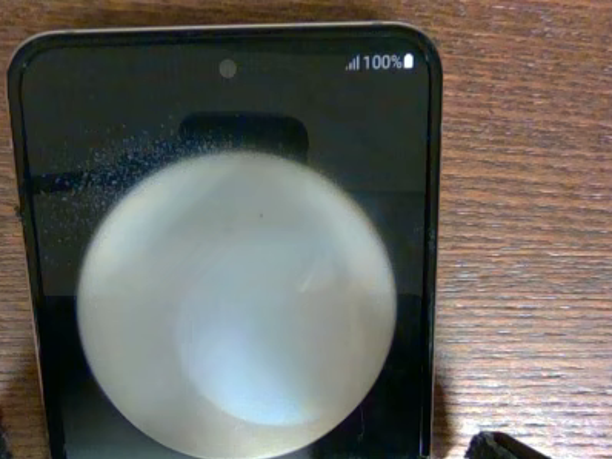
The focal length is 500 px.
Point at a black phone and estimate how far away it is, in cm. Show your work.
Position in the image: (139, 99)
Endpoints: (31, 288), (434, 288)
Size in the image = 434 − 31 = 403 px
Physical size ≈ 7.1 cm
Distance = focal length × physical size ÷ size in the image = 500 × 7.1 ÷ 403 = 8.8 cm
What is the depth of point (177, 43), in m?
0.080
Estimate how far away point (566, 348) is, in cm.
10.3
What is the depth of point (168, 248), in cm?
8.6
